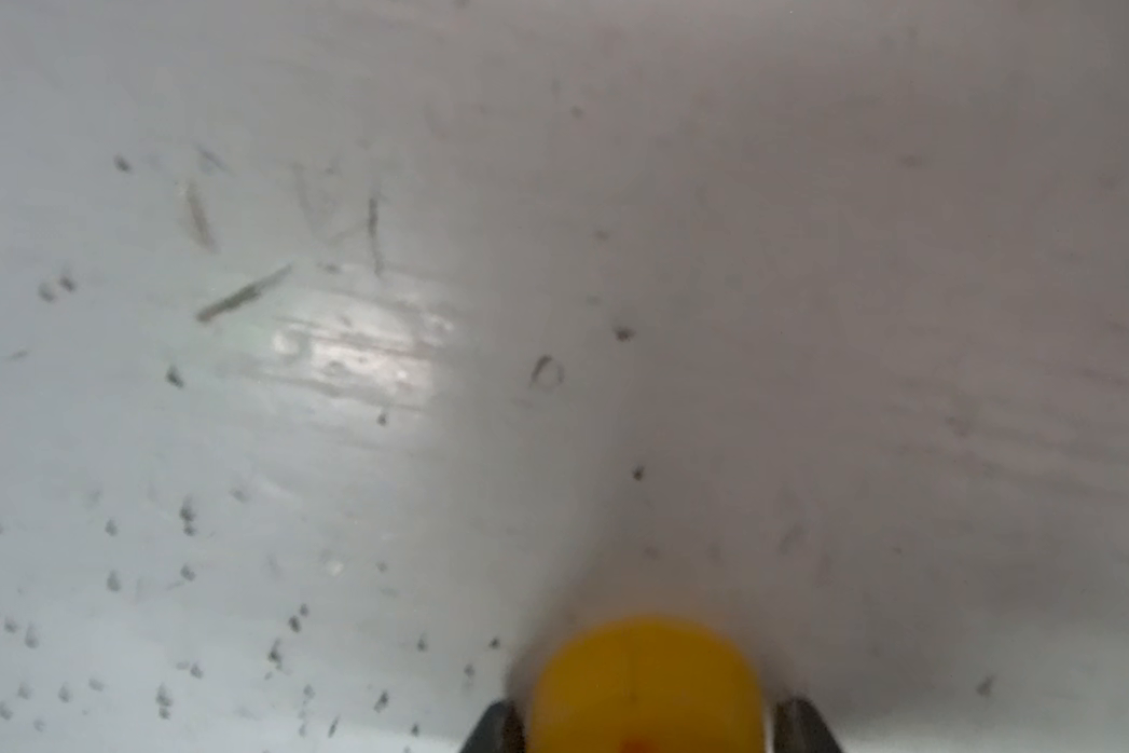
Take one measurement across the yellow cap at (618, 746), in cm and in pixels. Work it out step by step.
Actual size ≈ 2.7 cm
Edge pixels: (527, 746), (763, 746)
Apparent size = 763 - 527 = 236 px
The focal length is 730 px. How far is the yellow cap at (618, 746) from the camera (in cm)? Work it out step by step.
Depth = focal length · actual size / apparent size = 730 · 2.7 / 236 = 8.4 cm
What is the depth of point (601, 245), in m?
0.072
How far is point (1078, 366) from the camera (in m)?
0.079
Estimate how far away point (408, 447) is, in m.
0.081
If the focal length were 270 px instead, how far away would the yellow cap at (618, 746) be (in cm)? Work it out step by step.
Depth = focal length · actual size / apparent size = 270 · 2.7 / 236 = 3.1 cm
